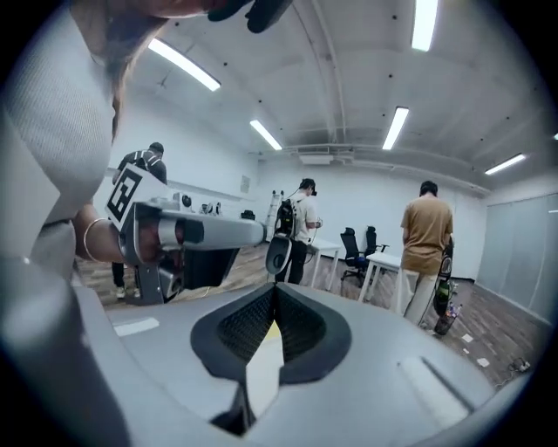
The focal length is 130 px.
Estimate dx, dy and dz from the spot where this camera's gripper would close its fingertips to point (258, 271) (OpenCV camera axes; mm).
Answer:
(-311, 850, 2038)

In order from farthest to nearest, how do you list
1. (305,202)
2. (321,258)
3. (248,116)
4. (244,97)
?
(321,258)
(248,116)
(244,97)
(305,202)

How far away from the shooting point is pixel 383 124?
204.0 cm

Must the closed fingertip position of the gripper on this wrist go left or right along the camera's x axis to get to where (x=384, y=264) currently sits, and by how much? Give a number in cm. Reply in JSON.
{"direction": "right", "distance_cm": 106.9}

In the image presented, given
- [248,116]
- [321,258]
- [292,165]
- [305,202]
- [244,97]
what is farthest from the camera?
[292,165]

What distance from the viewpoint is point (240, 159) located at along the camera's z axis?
3.694 meters

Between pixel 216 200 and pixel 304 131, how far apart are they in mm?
2880

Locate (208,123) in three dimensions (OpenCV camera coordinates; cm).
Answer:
(-165.3, -231.0, 257.3)

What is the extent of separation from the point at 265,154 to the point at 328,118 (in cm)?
220.2

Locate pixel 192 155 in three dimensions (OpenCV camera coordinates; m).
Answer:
(-1.873, -1.393, 2.458)

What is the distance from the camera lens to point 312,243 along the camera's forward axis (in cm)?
162.8

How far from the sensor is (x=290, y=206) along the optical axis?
133.7cm

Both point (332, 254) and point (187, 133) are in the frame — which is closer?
point (187, 133)

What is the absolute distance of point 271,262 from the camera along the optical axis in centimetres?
143.1

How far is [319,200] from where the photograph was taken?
11.557 ft

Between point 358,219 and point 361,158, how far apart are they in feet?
4.975

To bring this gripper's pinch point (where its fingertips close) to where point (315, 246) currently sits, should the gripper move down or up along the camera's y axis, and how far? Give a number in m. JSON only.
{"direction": "down", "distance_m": 0.276}

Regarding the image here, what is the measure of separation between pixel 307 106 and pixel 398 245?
3733 mm

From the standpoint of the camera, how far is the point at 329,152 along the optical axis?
2.922 metres

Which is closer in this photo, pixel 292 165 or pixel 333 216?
pixel 333 216

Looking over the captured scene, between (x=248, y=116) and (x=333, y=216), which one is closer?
(x=248, y=116)

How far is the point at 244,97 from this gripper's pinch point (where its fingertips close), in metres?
3.063

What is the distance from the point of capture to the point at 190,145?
92.83 inches

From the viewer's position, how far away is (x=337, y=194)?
10.778ft

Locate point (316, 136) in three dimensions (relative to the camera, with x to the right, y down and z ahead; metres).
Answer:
(1.018, -2.108, 2.986)

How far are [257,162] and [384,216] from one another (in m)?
4.162

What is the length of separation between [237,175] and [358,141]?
136.96 inches
